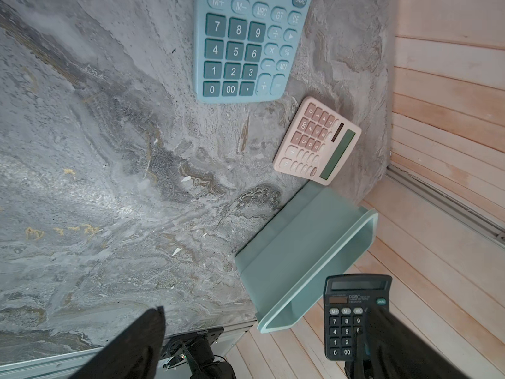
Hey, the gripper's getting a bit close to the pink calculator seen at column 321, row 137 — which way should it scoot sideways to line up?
right
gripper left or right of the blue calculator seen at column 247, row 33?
right
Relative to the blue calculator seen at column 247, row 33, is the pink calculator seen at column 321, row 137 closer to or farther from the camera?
farther
